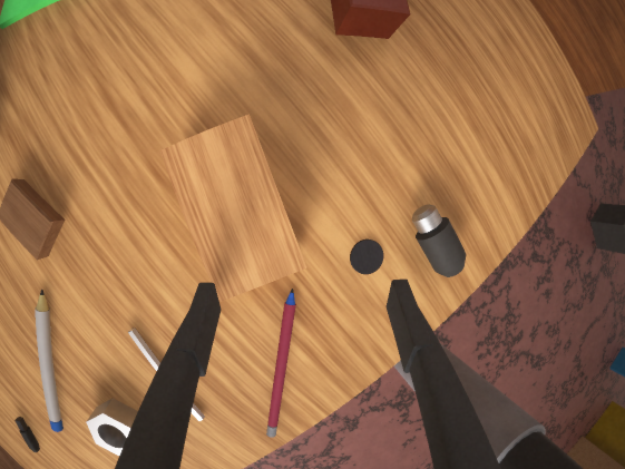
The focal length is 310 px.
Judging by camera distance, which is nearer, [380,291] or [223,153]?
[223,153]

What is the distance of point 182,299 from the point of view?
0.573ft

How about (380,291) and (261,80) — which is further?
(380,291)

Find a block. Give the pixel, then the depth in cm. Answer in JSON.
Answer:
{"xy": [233, 207], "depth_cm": 14.0}

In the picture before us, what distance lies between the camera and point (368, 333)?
0.198m

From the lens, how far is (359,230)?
18.9 cm

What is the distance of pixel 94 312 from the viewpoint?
0.540ft

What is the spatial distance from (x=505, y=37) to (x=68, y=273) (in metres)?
0.385

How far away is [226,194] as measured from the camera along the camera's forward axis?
0.138 m

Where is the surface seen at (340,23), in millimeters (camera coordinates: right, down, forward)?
(18, -129, 158)

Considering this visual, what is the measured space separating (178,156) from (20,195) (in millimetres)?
122

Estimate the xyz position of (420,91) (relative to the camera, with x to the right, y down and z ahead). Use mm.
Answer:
(74, -97, 186)

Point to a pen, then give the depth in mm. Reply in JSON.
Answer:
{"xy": [281, 363], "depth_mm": 182}

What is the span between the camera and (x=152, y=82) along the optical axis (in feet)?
0.514

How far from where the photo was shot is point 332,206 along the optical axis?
0.184 meters

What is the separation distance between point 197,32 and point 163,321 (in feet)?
0.606

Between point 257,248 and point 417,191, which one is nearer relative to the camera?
point 257,248

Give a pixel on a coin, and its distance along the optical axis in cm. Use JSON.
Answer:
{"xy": [367, 256], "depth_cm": 18.9}

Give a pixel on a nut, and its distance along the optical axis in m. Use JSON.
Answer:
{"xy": [114, 417], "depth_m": 0.156}

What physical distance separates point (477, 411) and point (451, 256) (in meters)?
0.260

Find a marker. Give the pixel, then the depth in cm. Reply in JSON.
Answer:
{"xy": [47, 362], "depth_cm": 15.1}

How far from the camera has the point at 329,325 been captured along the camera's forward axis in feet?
0.631

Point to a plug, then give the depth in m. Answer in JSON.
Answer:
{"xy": [439, 241], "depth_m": 0.174}
